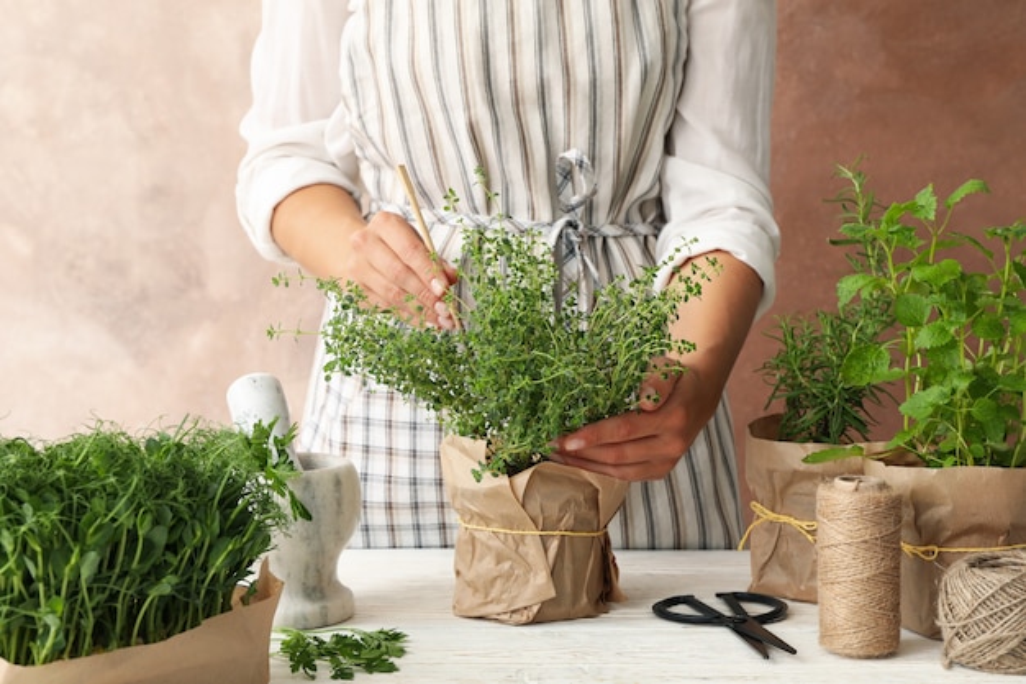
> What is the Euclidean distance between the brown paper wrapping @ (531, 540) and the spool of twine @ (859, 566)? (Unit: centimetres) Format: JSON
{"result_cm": 23.4}
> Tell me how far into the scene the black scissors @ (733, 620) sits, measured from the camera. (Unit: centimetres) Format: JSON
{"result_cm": 134.8}
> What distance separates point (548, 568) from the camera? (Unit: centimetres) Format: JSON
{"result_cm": 136.1}
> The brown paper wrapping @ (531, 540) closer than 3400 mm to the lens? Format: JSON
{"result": true}
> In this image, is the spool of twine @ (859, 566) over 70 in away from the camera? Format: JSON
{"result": false}
